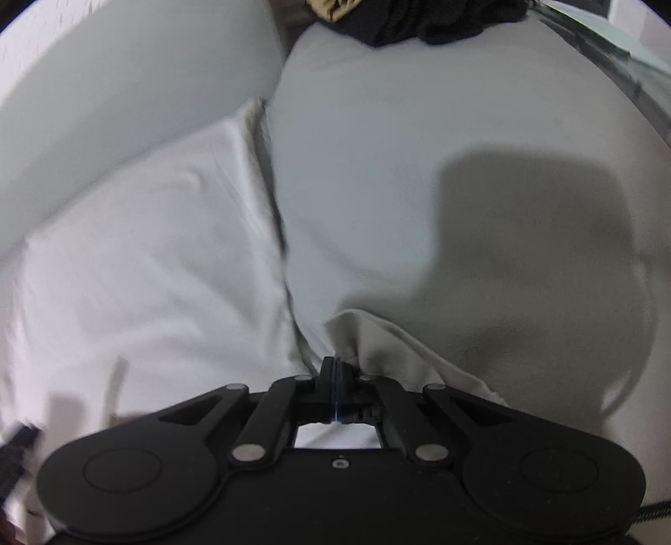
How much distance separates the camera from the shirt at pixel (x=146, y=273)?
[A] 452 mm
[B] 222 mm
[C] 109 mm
B
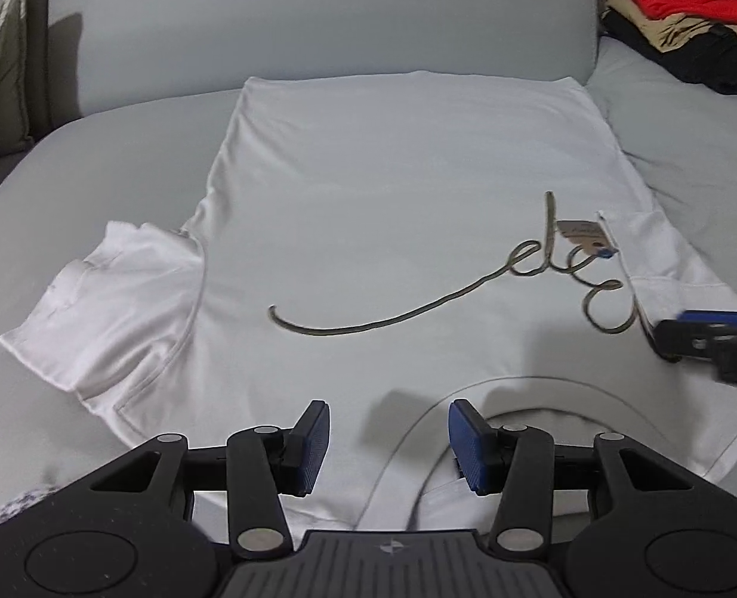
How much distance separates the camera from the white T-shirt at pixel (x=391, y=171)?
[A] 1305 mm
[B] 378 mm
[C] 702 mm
B
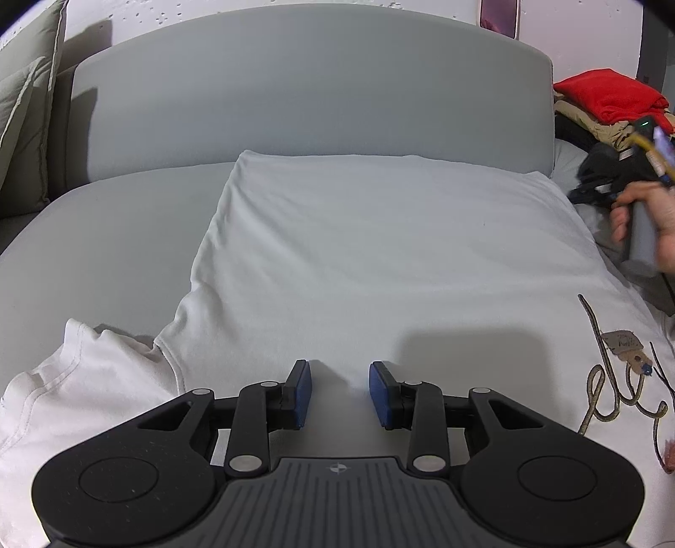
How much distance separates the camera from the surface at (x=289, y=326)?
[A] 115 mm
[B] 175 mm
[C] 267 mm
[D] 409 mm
B
